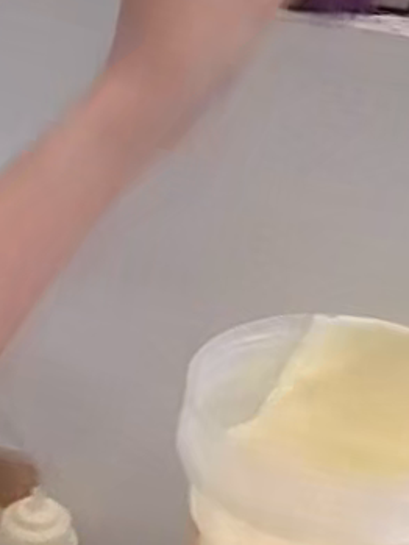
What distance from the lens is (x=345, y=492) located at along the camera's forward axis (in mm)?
389

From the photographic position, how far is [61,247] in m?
0.304

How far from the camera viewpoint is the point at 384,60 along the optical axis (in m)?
0.527

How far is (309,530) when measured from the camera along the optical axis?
0.390 meters

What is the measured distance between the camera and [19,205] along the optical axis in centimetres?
28.5

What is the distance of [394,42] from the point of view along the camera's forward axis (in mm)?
520

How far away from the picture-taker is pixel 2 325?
0.294 metres
